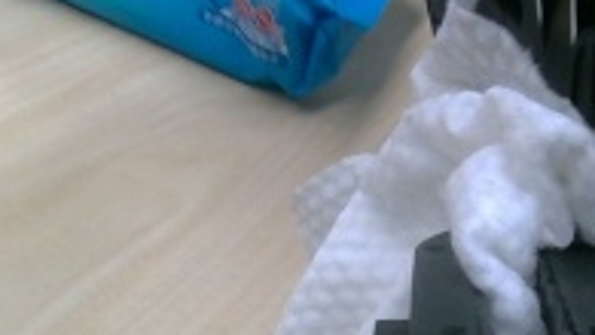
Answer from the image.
Could you estimate how far the crumpled white paper wipe near 477,165 is from the camera? Tell me briefly.
Maybe 9.6 centimetres.
Find the real distance, not the image one, between the crumpled white paper wipe near 477,165 and the point at 126,214. Tell me briefly.
Close to 14.1 centimetres.
Distance of the point at 477,50 from the lens? Answer in a sentence.
It's about 11.4 centimetres away.
